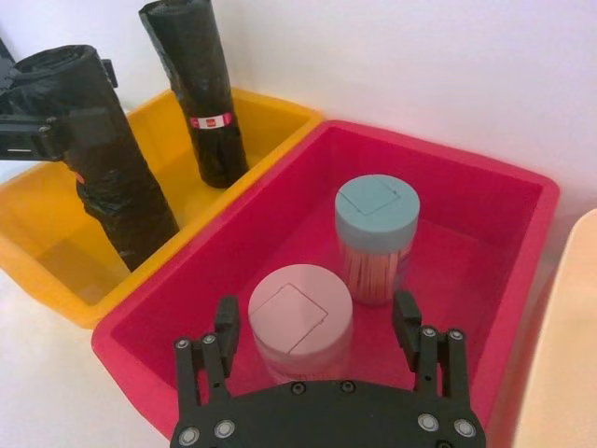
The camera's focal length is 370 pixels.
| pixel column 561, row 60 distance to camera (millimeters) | 202 |
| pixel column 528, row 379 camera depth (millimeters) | 144 |
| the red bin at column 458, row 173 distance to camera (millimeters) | 260 |
